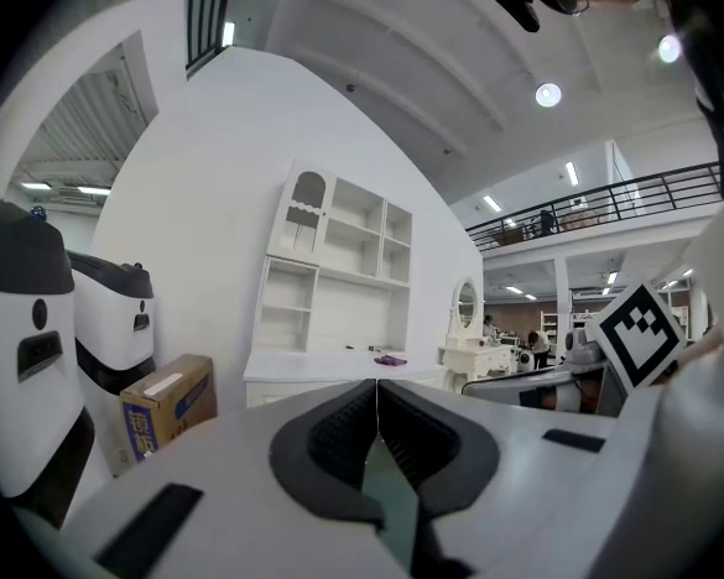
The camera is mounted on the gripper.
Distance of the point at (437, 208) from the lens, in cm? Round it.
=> The depth of the point at (437, 208) is 202 cm.
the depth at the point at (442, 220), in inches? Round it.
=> In camera coordinates, the point at (442, 220) has a depth of 80 in.
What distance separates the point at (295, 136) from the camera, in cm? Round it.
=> The range from the camera to the point at (295, 136) is 124 cm.
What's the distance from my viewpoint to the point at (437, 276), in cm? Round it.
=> The point at (437, 276) sits 188 cm from the camera.
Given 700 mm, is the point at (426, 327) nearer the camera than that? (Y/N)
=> N
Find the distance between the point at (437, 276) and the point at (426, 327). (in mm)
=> The distance from the point at (437, 276) to the point at (426, 327) is 554 mm.
